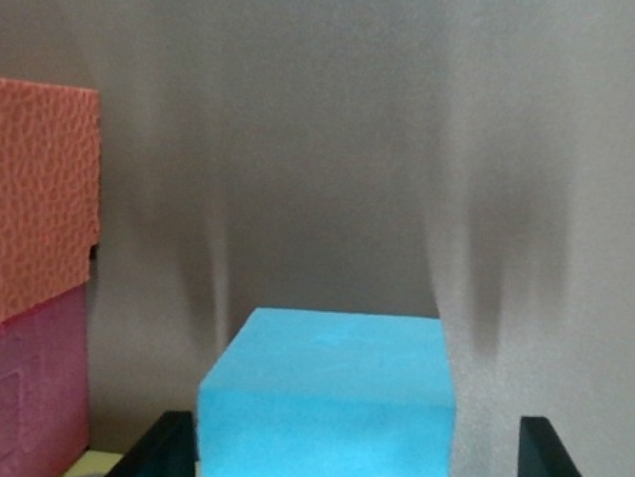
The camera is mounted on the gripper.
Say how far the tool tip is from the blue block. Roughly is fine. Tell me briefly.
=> The gap is 0.04 metres.
